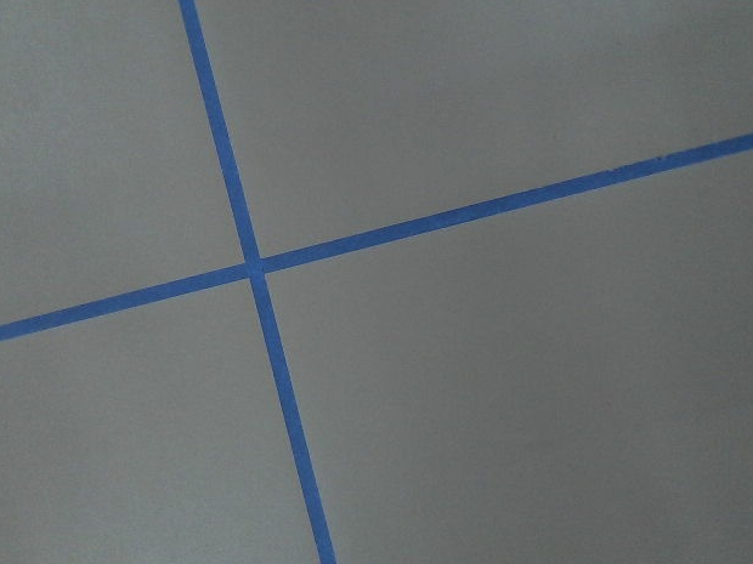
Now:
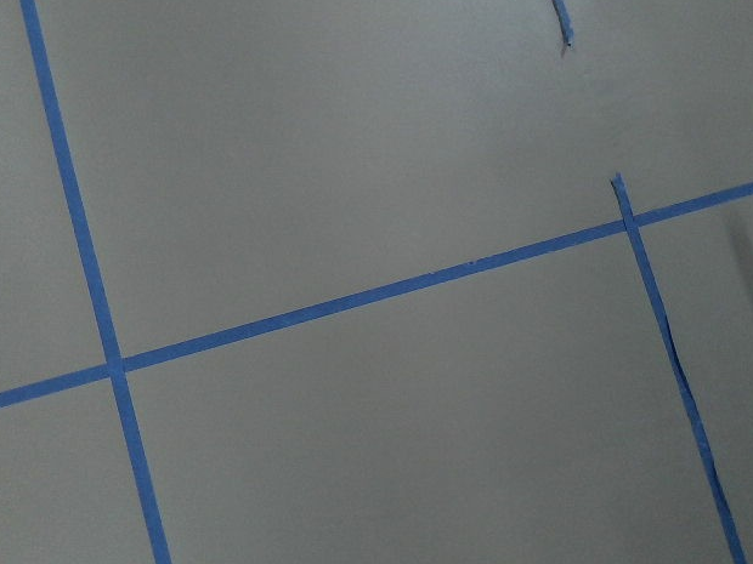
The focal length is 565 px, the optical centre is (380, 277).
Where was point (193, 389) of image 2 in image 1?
[336, 295]
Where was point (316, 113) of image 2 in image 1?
out of view
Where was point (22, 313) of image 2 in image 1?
[158, 207]
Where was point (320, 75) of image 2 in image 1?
out of view
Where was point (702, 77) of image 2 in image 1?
out of view
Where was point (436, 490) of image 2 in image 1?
[603, 419]
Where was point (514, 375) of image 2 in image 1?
[703, 294]
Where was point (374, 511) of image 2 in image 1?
[531, 437]
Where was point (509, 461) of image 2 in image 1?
[691, 392]
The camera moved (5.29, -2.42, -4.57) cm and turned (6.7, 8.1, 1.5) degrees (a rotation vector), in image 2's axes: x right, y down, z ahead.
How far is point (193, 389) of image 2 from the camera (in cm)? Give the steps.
Same point in image 1: (336, 295)
Lens distortion: small
With the camera's turn undone = (336, 295) rotated by (-6.7, -8.1, -1.5) degrees = (255, 365)
Disparity in x = 255 - 193 = 62 px
Pixels from centre = 255 - 380 = -125 px
Depth = (focal length · move right - pixels from centre · move ahead) / disparity = (565 · 5.29 - (-125) · (-4.57)) / 62 = (2988.85 - 571.25) / 62 = 2417.6 / 62 = 39.0 cm
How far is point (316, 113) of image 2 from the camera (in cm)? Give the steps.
Same point in image 1: out of view, so can't triangulate
Depth ≈ 43.3 cm
